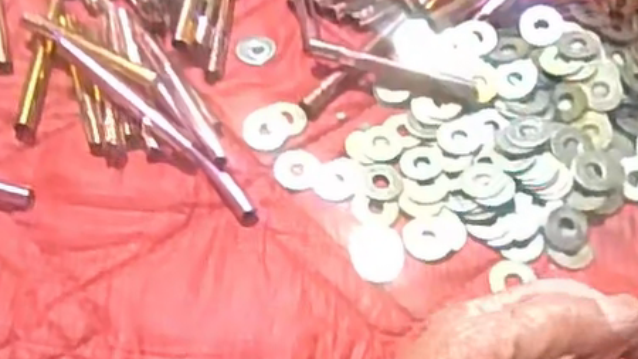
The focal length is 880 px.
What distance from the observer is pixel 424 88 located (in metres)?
0.460

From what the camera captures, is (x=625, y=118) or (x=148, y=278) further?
(x=625, y=118)

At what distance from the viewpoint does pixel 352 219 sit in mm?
422

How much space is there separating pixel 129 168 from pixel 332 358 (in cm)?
13.7

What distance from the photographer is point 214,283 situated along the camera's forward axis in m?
0.397

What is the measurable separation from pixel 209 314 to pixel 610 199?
0.656ft

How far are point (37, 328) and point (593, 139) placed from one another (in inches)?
10.94

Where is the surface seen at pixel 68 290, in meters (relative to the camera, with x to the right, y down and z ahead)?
(-0.112, 0.049, 0.394)

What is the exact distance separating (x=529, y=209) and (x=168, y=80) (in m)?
0.189

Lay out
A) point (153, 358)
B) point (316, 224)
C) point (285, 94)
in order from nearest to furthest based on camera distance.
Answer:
point (153, 358) → point (316, 224) → point (285, 94)

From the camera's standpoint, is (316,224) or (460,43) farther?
(460,43)

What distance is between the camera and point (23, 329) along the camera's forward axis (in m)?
0.380

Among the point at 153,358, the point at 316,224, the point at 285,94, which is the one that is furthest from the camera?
the point at 285,94

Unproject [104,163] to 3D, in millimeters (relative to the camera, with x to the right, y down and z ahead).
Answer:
(-105, -8, 431)

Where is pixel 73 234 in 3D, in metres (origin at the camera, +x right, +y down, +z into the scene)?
(-0.115, 0.026, 0.411)

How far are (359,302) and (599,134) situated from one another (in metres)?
0.151

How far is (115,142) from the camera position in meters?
0.431

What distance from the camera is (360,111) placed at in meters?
0.459

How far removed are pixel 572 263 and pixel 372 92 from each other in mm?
133

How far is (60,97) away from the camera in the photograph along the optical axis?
452 mm

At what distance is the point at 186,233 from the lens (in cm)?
41.5

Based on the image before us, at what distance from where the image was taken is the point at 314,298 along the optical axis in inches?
15.58
